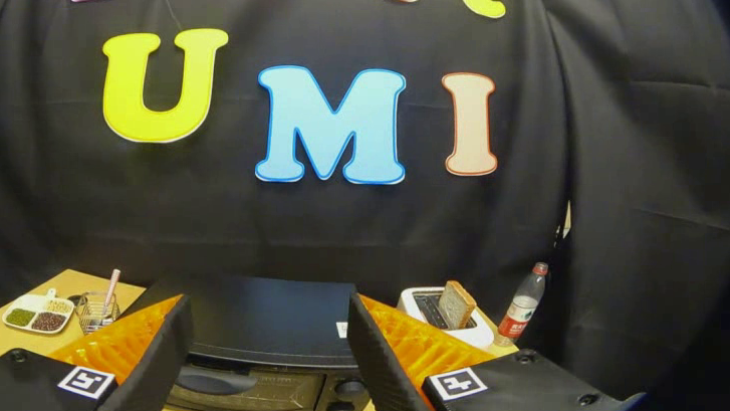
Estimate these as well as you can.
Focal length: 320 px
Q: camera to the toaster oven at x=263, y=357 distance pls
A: 31.3 cm.
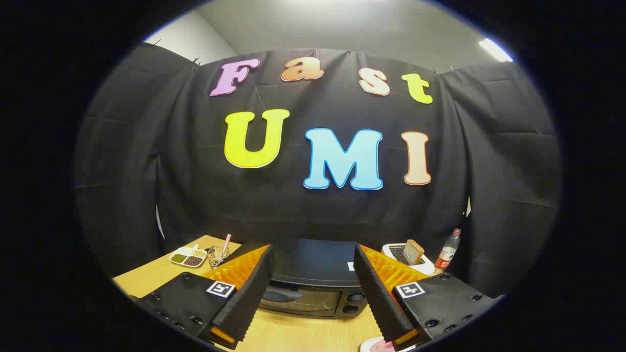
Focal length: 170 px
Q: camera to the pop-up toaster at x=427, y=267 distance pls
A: 27.6 cm.
